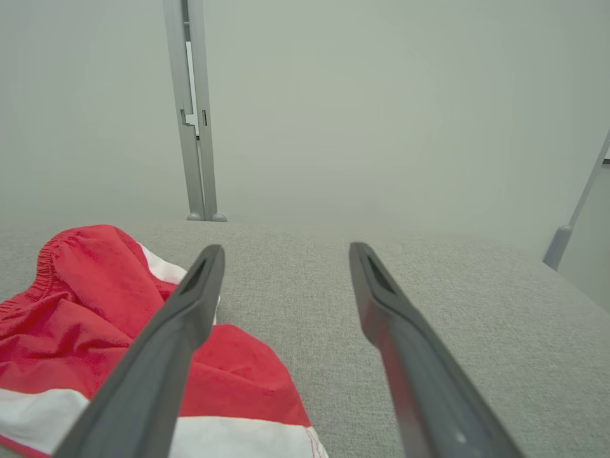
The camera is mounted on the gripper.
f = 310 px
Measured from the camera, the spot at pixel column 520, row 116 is 75.5 centimeters away.
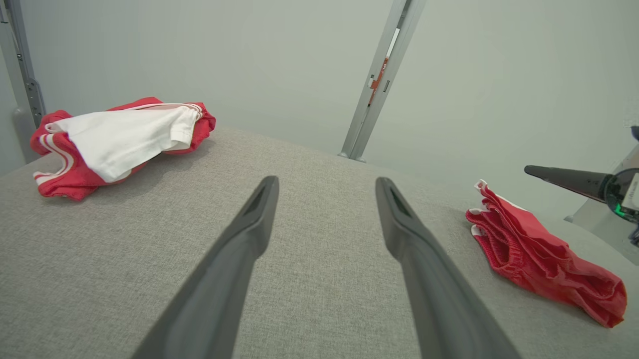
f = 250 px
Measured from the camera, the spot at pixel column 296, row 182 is 34.6 centimeters away.
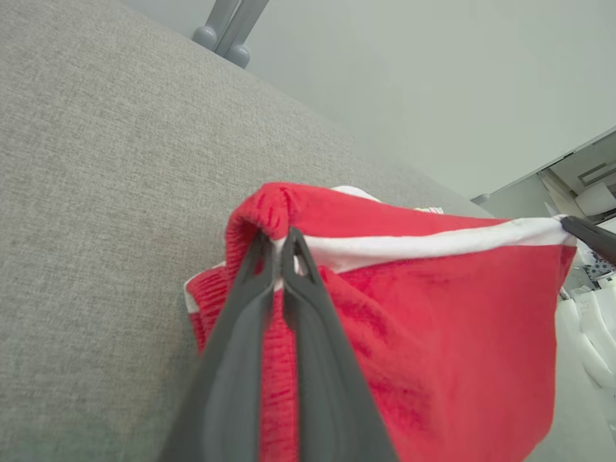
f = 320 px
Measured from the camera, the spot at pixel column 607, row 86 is 77.8 centimeters away.
